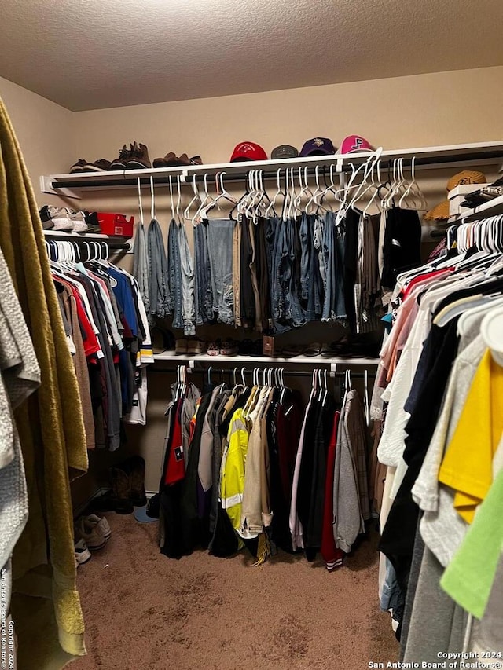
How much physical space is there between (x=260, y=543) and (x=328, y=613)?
50 centimetres

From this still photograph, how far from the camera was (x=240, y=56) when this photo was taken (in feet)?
7.18

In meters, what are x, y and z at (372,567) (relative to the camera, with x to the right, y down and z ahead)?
(0.62, 1.19, 2.33)

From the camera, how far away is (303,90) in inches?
103

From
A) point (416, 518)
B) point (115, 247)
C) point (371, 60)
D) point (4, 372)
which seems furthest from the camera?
point (115, 247)

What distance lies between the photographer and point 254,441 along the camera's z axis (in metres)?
2.31

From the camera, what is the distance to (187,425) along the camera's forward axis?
2.54m

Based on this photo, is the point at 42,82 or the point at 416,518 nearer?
the point at 416,518

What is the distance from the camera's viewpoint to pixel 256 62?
226 cm

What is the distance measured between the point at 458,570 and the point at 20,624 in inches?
30.3

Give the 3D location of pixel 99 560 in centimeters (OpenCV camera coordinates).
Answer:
(-81, 121, 243)

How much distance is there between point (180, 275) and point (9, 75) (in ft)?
4.40

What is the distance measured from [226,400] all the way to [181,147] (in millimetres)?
1582

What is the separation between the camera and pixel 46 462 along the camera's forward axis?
0.78 m

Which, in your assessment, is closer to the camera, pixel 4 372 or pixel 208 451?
pixel 4 372

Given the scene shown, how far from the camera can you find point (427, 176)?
2547 millimetres

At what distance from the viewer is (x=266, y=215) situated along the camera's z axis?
2.59m

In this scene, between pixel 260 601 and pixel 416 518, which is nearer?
pixel 416 518

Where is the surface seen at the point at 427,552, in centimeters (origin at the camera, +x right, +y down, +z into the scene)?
(34, 42, 87)

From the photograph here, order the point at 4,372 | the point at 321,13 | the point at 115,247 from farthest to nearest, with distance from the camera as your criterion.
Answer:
the point at 115,247 > the point at 321,13 > the point at 4,372

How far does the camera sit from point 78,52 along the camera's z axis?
2.12 metres

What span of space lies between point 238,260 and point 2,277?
5.77 feet

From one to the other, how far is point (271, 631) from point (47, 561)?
148 cm
